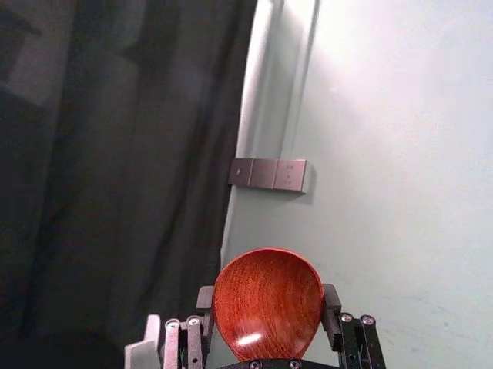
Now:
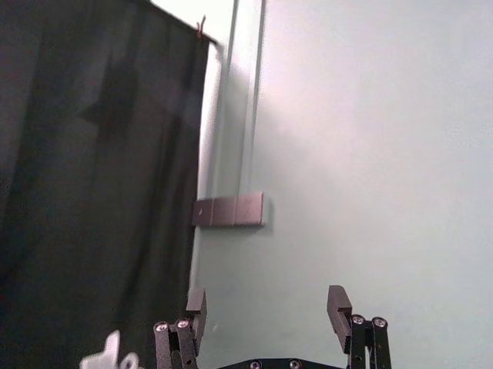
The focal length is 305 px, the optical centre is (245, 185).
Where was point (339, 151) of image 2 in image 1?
[398, 123]
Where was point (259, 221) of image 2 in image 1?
[300, 189]
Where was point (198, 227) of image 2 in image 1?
[234, 186]
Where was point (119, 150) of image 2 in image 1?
[160, 101]
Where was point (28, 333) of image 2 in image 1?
[75, 272]
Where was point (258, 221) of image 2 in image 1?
[298, 188]
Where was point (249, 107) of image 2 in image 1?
[300, 61]
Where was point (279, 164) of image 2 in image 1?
[327, 130]
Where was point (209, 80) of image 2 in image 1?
[258, 24]
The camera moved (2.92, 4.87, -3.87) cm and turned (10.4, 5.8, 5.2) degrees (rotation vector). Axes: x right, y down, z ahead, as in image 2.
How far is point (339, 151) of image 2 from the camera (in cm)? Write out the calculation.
Match in image 1: (398, 123)
Lens distortion: small
With the camera's turn undone = (398, 123) rotated by (-10.4, -5.8, -5.2) degrees = (355, 169)
Parallax in y = 169 - 151 = 18 px
Pixels from centre = 169 - 185 = -16 px
Depth = (focal length × move down - pixels from centre × move ahead) / parallax = (305 × 4.87 - (-16) × (-3.87)) / 18 = (1485.35 - 61.92) / 18 = 1423.43 / 18 = 79.1 cm
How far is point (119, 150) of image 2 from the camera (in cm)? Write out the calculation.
Match in image 1: (160, 101)
Lens distortion: small
With the camera's turn undone = (160, 101) rotated by (-10.4, -5.8, -5.2) degrees = (124, 166)
Parallax in y = 166 - 150 = 16 px
Pixels from centre = 166 - 185 = -19 px
Depth = (focal length × move down - pixels from centre × move ahead) / parallax = (305 × 4.87 - (-19) × (-3.87)) / 16 = (1485.35 - 73.53) / 16 = 1411.82 / 16 = 88.2 cm
